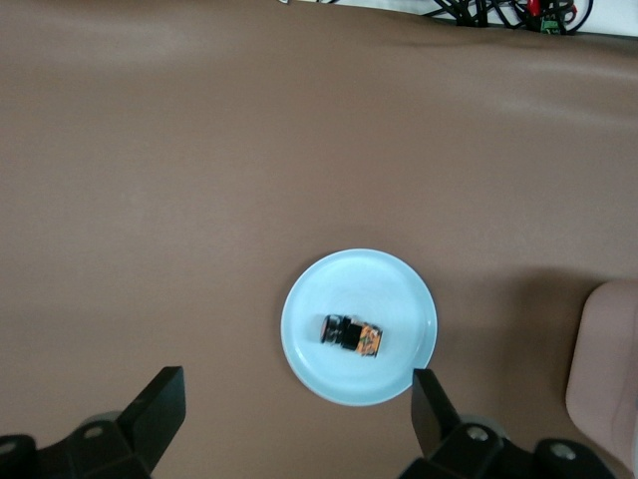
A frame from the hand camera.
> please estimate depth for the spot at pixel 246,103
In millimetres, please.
479 mm
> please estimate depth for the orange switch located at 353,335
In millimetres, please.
447 mm
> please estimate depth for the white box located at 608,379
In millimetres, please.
401 mm
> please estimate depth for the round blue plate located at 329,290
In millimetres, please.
474 mm
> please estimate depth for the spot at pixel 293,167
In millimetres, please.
480 mm
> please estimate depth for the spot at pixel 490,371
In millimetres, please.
485 mm
